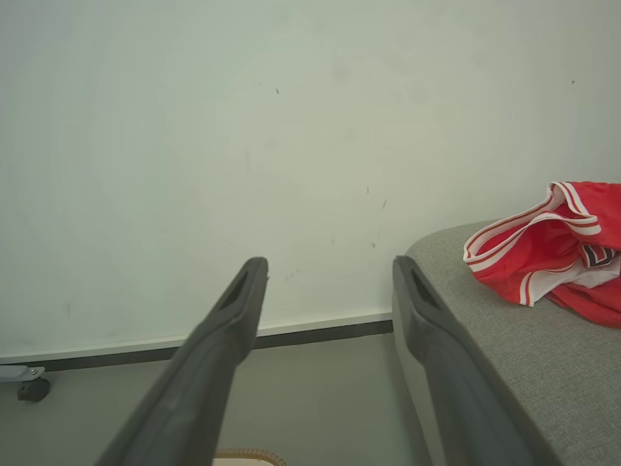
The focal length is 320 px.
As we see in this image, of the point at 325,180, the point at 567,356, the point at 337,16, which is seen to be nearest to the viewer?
the point at 567,356

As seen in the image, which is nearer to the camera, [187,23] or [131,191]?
[187,23]

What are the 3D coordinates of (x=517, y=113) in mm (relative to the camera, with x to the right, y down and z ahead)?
(396, -230, 571)

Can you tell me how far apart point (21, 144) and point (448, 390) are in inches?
34.50

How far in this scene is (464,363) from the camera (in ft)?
0.21

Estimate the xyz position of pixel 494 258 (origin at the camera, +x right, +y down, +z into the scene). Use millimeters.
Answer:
(195, 26, 312)

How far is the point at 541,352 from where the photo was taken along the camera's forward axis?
9.97 inches

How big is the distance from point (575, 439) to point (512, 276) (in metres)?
0.15

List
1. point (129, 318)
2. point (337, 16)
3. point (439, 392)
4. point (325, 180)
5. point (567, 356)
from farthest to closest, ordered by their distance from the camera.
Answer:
1. point (129, 318)
2. point (325, 180)
3. point (337, 16)
4. point (567, 356)
5. point (439, 392)

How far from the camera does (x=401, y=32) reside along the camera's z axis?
0.54m

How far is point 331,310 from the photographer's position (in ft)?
2.48

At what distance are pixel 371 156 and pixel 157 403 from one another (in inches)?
24.07

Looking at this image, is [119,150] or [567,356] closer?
[567,356]

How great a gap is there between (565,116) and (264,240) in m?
0.65

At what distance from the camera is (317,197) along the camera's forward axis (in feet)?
2.17

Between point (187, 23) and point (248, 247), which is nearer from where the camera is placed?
point (187, 23)

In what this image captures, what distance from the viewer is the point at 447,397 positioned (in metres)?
0.06

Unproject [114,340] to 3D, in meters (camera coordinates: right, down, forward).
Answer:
(-0.499, 0.274, 0.826)

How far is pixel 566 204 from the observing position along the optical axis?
1.002 feet

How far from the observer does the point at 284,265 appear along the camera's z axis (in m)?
0.72

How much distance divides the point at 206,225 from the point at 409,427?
0.57 m

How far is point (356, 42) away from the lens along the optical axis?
0.56 metres

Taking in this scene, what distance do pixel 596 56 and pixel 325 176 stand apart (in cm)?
54.4
